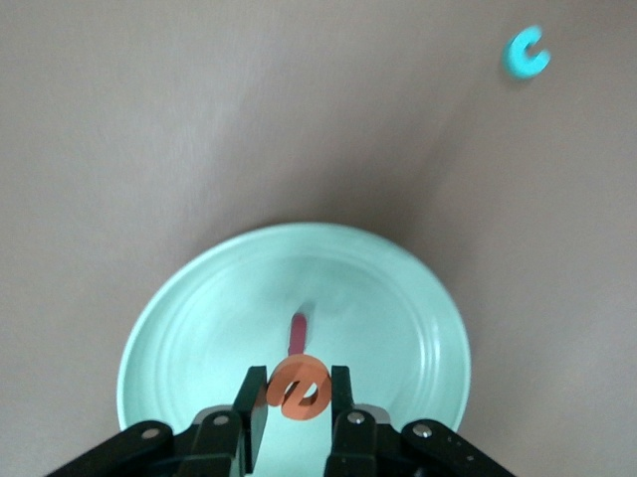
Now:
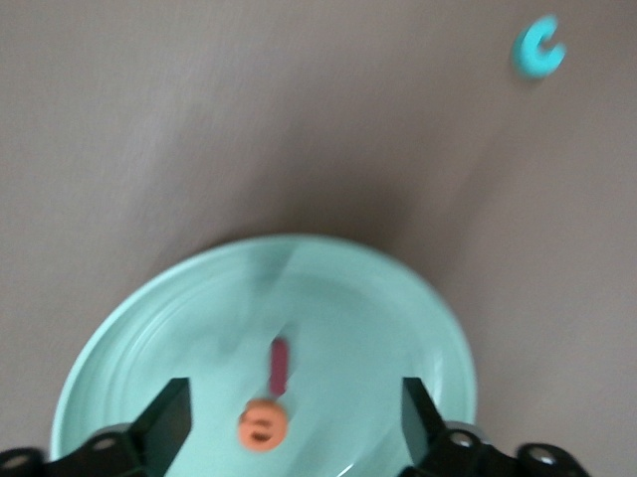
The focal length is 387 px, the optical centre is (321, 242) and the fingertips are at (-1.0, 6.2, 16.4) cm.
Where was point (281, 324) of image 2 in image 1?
[301, 299]
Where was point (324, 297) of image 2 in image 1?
[339, 277]
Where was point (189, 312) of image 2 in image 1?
[222, 288]
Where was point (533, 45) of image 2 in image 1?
[520, 50]
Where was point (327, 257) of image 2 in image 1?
[342, 242]
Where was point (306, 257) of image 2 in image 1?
[324, 243]
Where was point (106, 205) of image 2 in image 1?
[155, 200]
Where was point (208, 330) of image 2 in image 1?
[238, 304]
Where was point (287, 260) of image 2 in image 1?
[307, 245]
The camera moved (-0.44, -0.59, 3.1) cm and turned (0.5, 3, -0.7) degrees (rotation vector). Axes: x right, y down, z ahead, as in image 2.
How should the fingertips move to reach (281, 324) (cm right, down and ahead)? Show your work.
Same point in image 1: (301, 299)
Lens distortion: small
Corrected for the turn = (301, 299) rotated by (-0.5, -3, 0.7) degrees = (280, 302)
Disparity in y = 302 - 324 = -22 px
Pixels from centre = 302 - 242 = 60 px
Depth = (focal length × move down - pixels from centre × move ahead) / disparity = (387 × (-0.59) - 60 × 3.1) / (-22) = (-228.33 - 186) / (-22) = -414.33 / (-22) = 18.8 cm
Right of the camera = (x - centre x) × depth / focal length = (281 - 321) × 18.8 / 387 = -1.9 cm
Down from the camera = (y - centre y) × depth / focal length = (324 - 242) × 18.8 / 387 = 4.0 cm
From the fingertips = (right, down, depth) - fingertips = (-1.9, 4.0, 18.8) - (-1.0, 6.2, 16.4) = (-0.9, -2.2, 2.4) cm
Between the fingers? no
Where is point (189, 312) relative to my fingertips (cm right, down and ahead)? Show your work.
Same point in image 1: (222, 288)
Lens distortion: small
Corrected for the turn = (222, 288) rotated by (-0.5, -3, 0.7) degrees = (199, 291)
Disparity in y = 291 - 312 = -21 px
Pixels from centre = 291 - 242 = 49 px
Depth = (focal length × move down - pixels from centre × move ahead) / disparity = (387 × (-0.59) - 49 × 3.1) / (-21) = (-228.33 - 151.9) / (-21) = -380.23 / (-21) = 18.1 cm
Right of the camera = (x - centre x) × depth / focal length = (189 - 321) × 18.1 / 387 = -6.2 cm
Down from the camera = (y - centre y) × depth / focal length = (312 - 242) × 18.1 / 387 = 3.3 cm
From the fingertips = (right, down, depth) - fingertips = (-6.2, 3.3, 18.1) - (-1.0, 6.2, 16.4) = (-5.2, -2.9, 1.7) cm
Between the fingers? no
